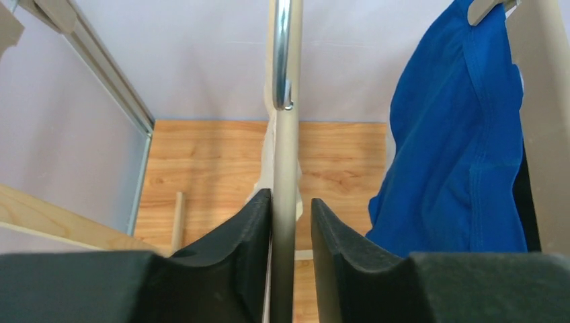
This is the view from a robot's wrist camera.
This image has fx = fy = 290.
**Okay, the spot at pixel (112, 149) versus the blue underwear at (457, 149): which one's closer to the camera? Reply in plain English.**
Closer: the blue underwear at (457, 149)

**Okay, the spot at pixel (551, 203) versus the spot at pixel (325, 46): which one's closer to the camera? Reply in plain English.**
Closer: the spot at pixel (551, 203)

**Okay, the spot at pixel (380, 66) versus the spot at pixel (398, 21): which one's closer to the camera? Reply in plain English.**
Closer: the spot at pixel (398, 21)

**Okay, the spot at pixel (552, 299) versus the spot at pixel (251, 138): which one's closer to the camera? Reply in plain English.**
Closer: the spot at pixel (552, 299)

